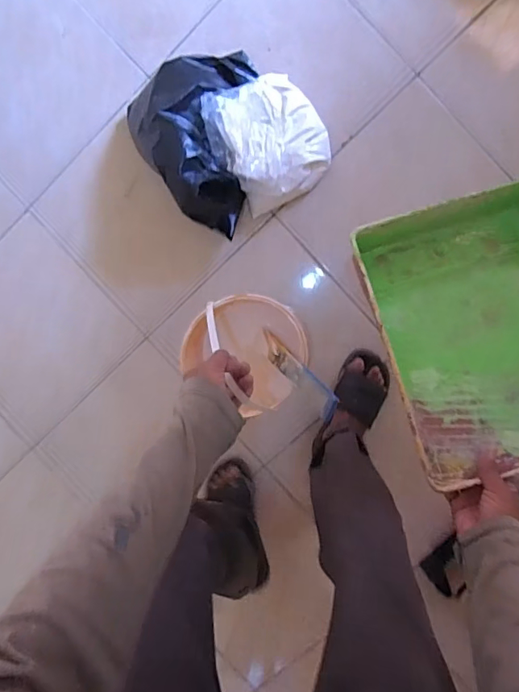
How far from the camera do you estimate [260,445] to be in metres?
1.13

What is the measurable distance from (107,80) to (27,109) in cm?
20.5

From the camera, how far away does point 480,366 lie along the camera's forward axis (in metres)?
0.64

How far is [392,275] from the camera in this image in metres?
0.71

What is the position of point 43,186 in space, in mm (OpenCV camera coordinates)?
(-499, -367, 1115)

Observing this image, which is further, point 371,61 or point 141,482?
point 371,61

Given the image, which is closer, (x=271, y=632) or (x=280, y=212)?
(x=280, y=212)

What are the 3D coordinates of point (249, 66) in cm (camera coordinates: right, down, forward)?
(-2.0, -58.5, 100.6)

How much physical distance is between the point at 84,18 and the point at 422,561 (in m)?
1.43

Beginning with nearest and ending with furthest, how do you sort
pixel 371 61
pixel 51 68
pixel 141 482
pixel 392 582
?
pixel 141 482, pixel 392 582, pixel 371 61, pixel 51 68

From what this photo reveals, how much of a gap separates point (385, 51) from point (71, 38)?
0.69 m

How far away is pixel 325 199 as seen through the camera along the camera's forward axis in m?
1.05

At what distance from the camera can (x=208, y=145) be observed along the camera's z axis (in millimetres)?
950

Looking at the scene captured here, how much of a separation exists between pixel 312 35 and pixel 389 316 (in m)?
0.71

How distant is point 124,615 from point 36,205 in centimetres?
100.8

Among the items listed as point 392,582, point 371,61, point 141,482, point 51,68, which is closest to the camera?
point 141,482

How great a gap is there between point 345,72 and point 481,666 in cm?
103.9

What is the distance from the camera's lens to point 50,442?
1184mm

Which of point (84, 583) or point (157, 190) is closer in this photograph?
point (84, 583)

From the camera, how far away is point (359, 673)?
520 millimetres

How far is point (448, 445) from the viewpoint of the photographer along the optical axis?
2.018ft

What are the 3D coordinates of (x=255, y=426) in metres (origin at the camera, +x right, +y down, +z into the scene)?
(-0.007, 0.192, 1.126)

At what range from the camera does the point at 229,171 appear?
3.177 ft
